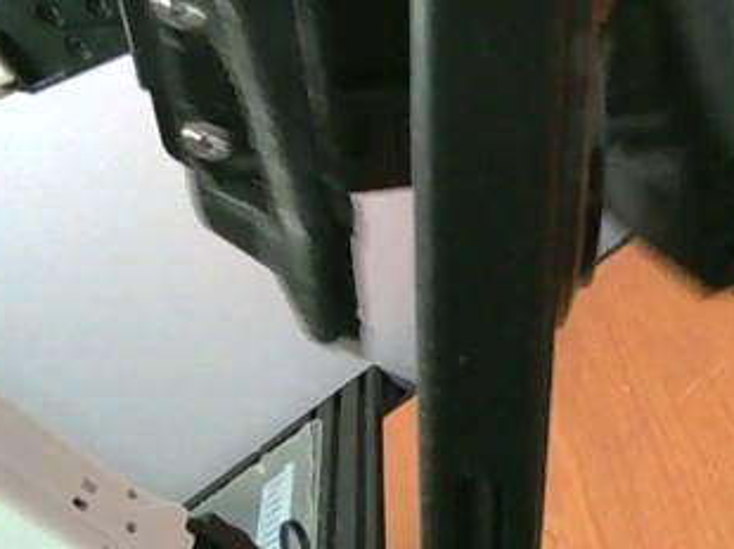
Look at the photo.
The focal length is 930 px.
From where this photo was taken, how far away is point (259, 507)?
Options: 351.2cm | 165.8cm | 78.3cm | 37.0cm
78.3cm
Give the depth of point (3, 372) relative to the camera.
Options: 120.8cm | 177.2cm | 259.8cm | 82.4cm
82.4cm
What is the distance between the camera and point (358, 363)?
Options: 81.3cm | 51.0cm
81.3cm
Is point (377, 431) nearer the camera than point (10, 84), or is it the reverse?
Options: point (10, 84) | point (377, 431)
point (10, 84)
